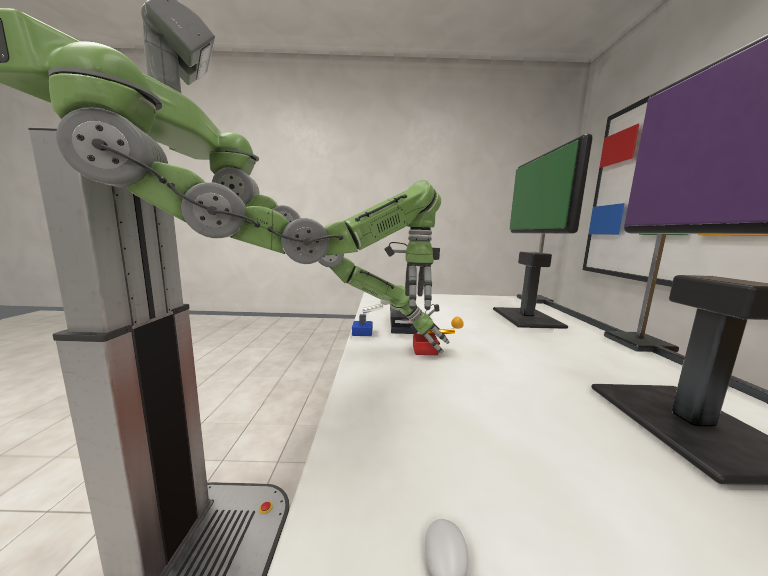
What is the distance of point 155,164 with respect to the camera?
1.566ft

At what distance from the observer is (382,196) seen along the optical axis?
3.942 m

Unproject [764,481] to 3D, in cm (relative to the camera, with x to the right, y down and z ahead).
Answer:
(71.4, 36.3, 52.6)

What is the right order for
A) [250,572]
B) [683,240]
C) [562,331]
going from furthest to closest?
[683,240] → [562,331] → [250,572]

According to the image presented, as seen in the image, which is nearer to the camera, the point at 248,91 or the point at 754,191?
the point at 754,191

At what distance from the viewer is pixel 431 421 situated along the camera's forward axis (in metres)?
0.689

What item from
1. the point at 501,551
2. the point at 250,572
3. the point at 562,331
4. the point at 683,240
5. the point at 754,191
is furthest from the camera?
the point at 683,240

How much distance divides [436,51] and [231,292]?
14.014 feet

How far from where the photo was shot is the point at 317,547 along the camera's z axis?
0.408 m

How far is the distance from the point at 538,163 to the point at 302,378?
2.265m

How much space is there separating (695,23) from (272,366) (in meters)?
4.746

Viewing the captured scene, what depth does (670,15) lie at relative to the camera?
8.546 feet

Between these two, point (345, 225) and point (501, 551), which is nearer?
point (501, 551)

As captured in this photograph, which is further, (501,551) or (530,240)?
(530,240)

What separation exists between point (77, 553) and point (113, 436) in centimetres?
95.7

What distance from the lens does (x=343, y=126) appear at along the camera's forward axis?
376.8cm

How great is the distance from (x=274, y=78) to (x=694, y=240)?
4791 mm

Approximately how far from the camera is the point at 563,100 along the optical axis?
145.85 inches

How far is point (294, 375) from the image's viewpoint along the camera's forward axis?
2.443 metres

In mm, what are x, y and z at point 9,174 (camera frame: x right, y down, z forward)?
(-5199, -1576, 3891)

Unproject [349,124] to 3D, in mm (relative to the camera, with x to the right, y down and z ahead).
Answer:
(-463, -2195, 3764)

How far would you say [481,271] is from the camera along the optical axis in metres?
4.146

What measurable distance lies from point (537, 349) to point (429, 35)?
3758mm
